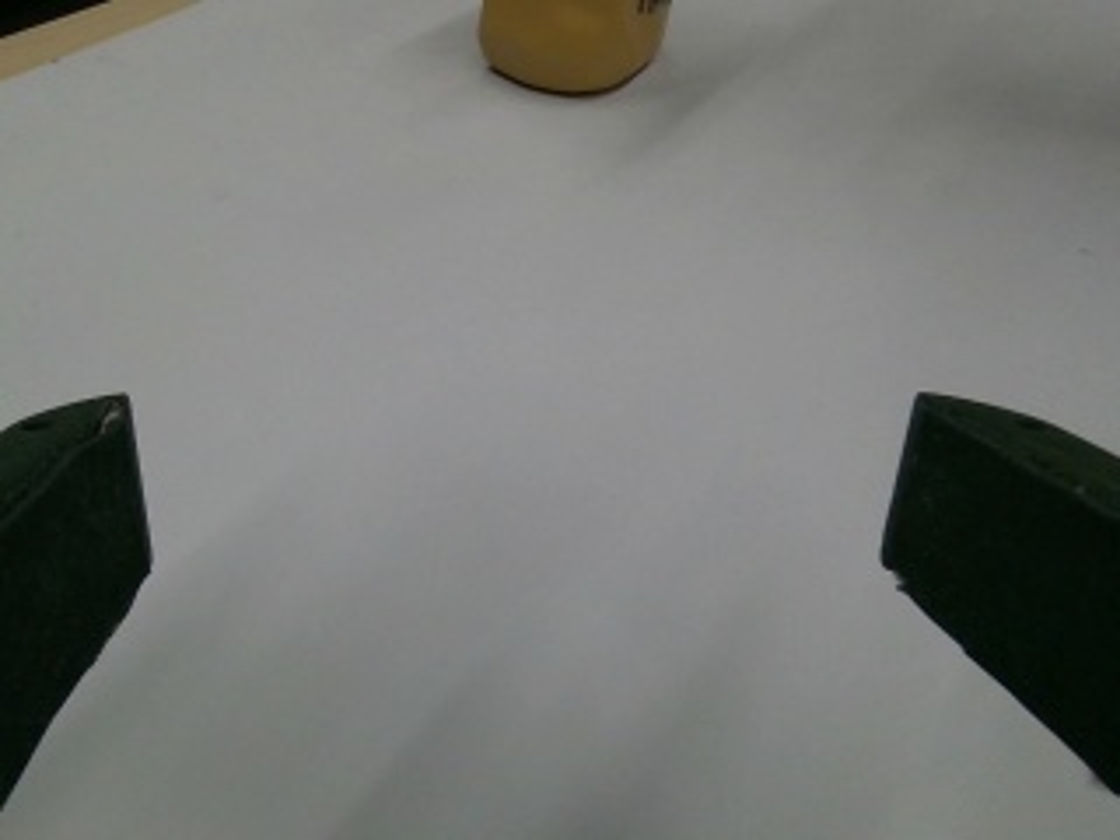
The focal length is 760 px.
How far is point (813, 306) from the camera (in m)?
0.216
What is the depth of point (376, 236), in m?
0.237
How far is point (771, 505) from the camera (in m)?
0.169
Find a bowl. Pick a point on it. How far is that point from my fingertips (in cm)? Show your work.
Where the fingertips would meet: pixel (530, 434), depth ≈ 11.2 cm
Bowl: pixel (568, 43), depth ≈ 28.3 cm
Forward = object depth − fingertip depth = 28.3 − 11.2 = 17.1 cm
Right of the fingertips ≈ 3.0 cm
Down from the fingertips ≈ -14.3 cm
Distance = √(forward² + right² + down²) = √(17.1² + 3.0² + (-14.3)²) = 22.5 cm
